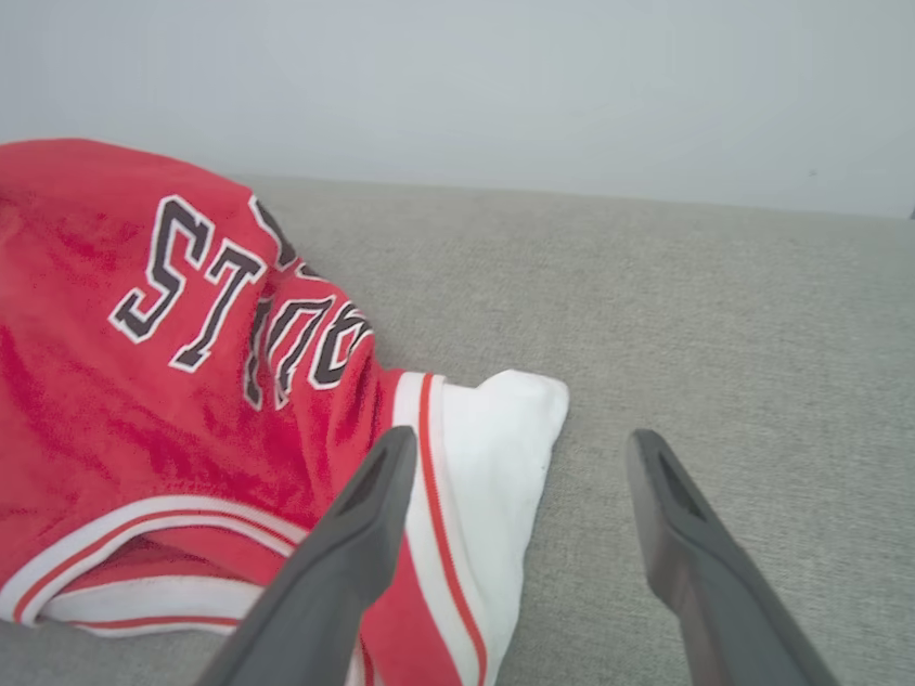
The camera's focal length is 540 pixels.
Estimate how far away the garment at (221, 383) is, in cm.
21.8
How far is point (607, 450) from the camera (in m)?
0.228
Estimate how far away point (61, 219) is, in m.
0.235
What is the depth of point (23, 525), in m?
0.194
